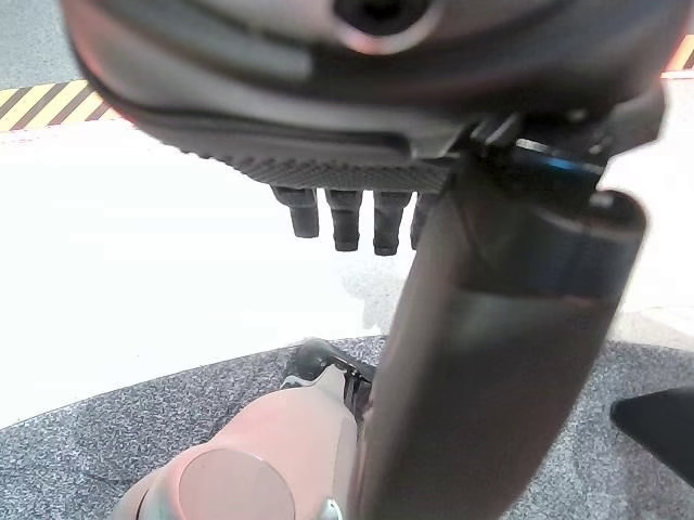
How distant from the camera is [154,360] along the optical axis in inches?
19.17

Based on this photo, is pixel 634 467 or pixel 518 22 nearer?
pixel 518 22

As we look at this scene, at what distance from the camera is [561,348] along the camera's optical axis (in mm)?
87

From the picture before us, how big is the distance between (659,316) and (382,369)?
2.141ft

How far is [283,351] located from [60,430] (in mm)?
329

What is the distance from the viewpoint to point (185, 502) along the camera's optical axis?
148 mm

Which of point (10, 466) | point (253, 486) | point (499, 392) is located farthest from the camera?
point (10, 466)

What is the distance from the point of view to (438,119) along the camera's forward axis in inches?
2.52

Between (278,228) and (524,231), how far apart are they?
0.481 m

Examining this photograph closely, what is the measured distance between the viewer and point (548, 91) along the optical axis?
69 mm

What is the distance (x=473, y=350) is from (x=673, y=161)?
0.773 meters

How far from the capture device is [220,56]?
0.076 meters

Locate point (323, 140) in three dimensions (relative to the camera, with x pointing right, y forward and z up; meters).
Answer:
(-0.011, 0.091, 0.037)

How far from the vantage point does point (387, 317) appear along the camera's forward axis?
514 millimetres

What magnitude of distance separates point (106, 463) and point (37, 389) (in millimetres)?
149

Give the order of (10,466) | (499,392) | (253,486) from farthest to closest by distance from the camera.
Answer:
(10,466) → (253,486) → (499,392)

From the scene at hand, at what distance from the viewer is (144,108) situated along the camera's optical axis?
8.6 cm

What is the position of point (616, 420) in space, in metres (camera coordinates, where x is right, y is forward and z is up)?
(0.393, 0.504, -0.229)

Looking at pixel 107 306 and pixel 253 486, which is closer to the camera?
pixel 253 486

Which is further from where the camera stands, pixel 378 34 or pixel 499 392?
pixel 499 392

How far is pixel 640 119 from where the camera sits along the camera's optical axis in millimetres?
74

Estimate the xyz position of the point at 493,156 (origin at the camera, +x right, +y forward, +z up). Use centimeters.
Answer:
(2.7, 6.8, 2.4)

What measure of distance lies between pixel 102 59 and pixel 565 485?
2.168 feet
